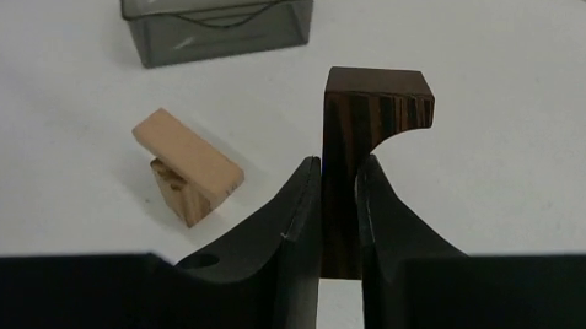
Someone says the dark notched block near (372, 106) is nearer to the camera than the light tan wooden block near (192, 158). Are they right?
yes
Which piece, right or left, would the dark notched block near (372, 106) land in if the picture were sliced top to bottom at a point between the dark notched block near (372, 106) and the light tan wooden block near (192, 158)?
right
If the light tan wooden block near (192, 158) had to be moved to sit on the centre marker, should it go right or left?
right
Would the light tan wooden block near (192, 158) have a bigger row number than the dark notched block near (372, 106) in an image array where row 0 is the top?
yes
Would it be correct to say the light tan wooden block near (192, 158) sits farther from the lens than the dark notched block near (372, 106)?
yes
